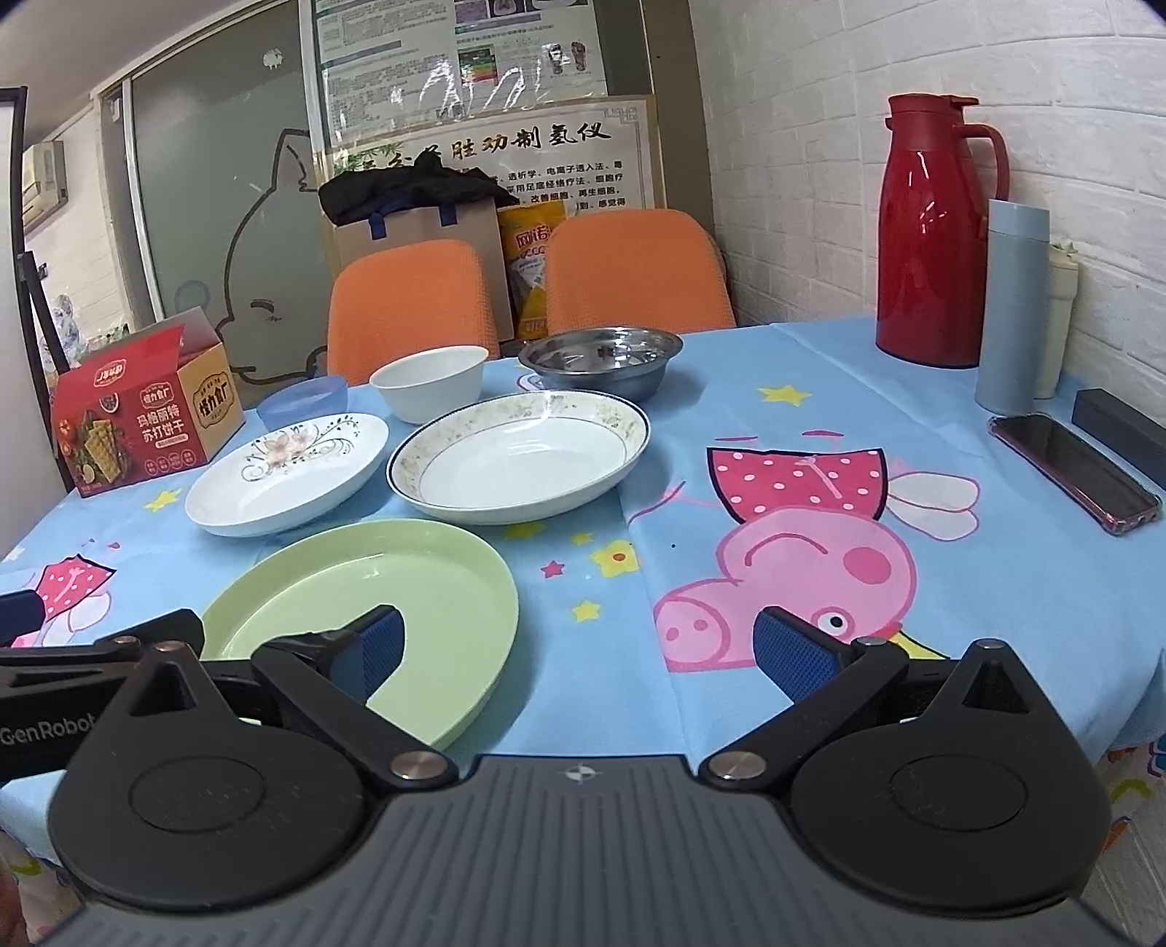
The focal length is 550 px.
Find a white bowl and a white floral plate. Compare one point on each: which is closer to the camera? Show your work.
White bowl: at (423, 386), depth ≈ 45.0 cm
White floral plate: at (532, 455), depth ≈ 40.5 cm
Depths: 40.5 < 45.0
Closer to the camera: white floral plate
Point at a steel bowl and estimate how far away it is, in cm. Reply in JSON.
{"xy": [597, 350], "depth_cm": 51.8}
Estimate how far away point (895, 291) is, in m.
0.496
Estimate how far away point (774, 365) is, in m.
0.521
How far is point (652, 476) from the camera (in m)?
0.357
